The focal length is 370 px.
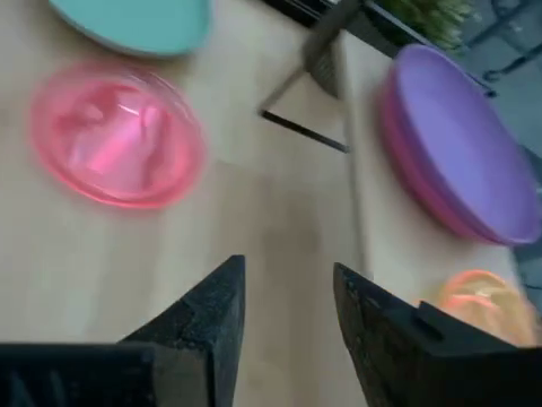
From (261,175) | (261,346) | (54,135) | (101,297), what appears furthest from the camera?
(261,175)

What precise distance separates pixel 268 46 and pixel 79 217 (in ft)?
1.170

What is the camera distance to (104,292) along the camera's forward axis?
0.279 meters

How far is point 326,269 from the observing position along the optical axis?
41.8cm

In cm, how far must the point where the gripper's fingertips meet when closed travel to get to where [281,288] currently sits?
27.3

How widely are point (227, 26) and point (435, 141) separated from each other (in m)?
0.311

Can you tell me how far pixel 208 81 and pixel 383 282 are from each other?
30.4 cm

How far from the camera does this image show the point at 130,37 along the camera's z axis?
36.6 cm

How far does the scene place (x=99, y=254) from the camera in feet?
0.943

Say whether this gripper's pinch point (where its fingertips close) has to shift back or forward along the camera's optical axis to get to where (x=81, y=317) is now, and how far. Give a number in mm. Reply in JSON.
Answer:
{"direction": "forward", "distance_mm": 154}

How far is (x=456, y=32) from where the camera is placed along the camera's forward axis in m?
0.454

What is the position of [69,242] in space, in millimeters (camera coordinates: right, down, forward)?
(-158, 31, 278)

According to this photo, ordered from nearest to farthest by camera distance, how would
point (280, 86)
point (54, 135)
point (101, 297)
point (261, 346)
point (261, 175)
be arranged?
point (101, 297)
point (54, 135)
point (261, 346)
point (261, 175)
point (280, 86)

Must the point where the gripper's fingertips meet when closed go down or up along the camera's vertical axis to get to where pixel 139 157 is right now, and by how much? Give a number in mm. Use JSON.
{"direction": "up", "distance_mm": 62}

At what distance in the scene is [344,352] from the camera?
0.388m

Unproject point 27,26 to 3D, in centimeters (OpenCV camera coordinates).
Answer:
(-22.6, -16.4, 32.5)

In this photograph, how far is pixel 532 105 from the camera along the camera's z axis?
3.788 m

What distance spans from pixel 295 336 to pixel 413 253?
0.152 metres

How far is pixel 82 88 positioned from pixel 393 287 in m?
0.315

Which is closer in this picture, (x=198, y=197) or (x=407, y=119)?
(x=407, y=119)

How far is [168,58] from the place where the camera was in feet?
1.329

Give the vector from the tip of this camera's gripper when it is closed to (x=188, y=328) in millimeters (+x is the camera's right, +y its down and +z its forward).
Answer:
(-19, 3, -46)

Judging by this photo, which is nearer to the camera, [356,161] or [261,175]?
[356,161]

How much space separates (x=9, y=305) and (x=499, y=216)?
1.284 feet

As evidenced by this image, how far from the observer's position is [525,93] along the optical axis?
3814 mm

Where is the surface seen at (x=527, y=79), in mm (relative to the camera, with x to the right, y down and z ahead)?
(2723, -1315, 4030)

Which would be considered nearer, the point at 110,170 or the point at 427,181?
the point at 427,181
